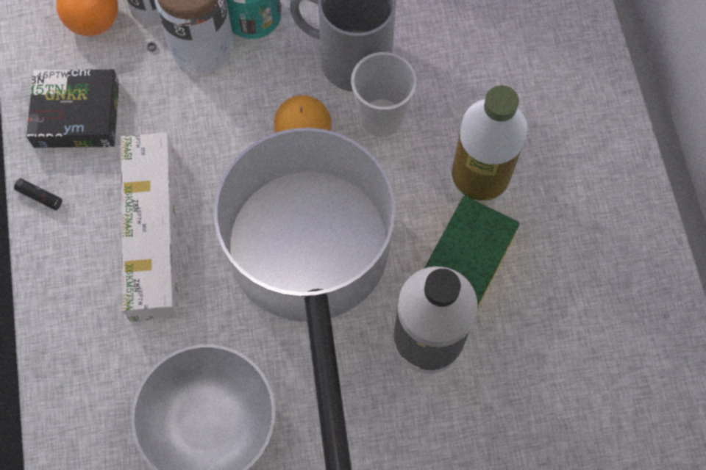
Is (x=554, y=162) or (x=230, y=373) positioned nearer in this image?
(x=230, y=373)

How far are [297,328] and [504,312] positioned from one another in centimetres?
20.7

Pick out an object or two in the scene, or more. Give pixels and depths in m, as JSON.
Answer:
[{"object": "bottle", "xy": [489, 146], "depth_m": 0.959}, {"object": "box", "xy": [73, 109], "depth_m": 1.086}]

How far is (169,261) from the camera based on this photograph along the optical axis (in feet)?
3.33

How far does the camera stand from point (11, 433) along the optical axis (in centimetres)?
167.6

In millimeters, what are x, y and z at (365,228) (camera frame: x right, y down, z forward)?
(12, -7, 1065)

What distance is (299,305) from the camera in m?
0.98

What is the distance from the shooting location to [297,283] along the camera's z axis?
3.425 ft

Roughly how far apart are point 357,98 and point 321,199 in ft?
0.37

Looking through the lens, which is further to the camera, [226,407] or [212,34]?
[212,34]

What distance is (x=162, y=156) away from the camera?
1.06 meters

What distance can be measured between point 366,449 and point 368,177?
265 millimetres

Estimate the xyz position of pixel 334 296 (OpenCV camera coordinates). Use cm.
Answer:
(-1.7, 5.7, 96.4)

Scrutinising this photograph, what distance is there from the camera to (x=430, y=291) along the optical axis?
0.86m

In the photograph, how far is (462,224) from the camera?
1.03m

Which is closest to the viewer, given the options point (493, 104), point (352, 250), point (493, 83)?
point (493, 104)

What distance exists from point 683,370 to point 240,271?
17.45 inches

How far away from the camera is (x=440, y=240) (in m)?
1.02
